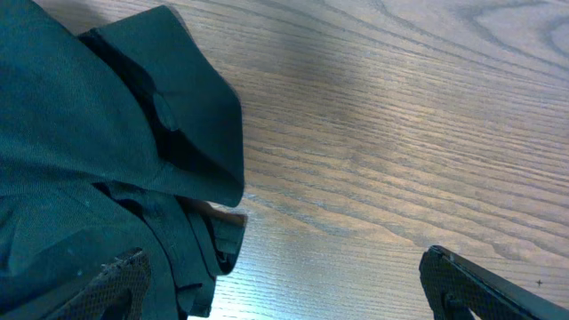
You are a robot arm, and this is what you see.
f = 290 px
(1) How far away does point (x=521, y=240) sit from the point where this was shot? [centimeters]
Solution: 27.8 centimeters.
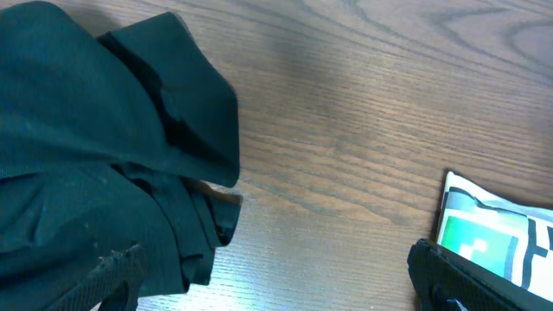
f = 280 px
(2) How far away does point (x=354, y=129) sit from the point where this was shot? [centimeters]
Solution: 30.5 centimeters.
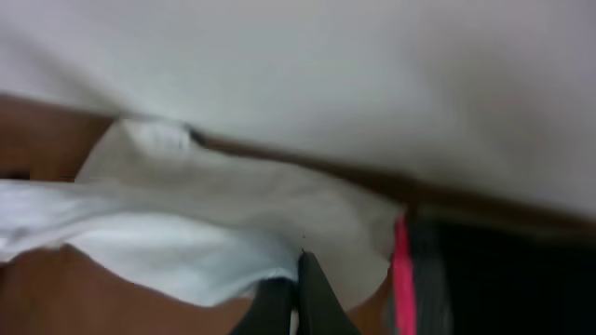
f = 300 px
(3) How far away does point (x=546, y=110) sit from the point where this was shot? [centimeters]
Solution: 29.9 centimeters.
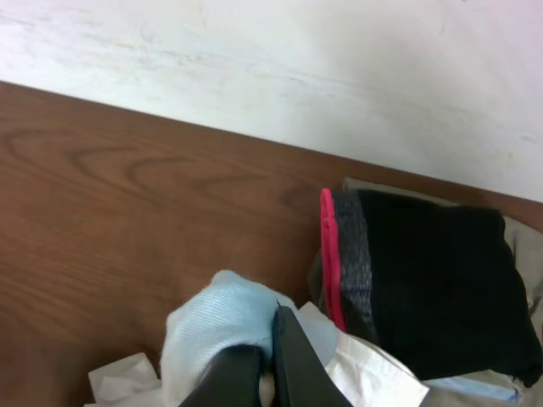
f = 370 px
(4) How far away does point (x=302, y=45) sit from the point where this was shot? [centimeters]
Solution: 41.1 centimeters.
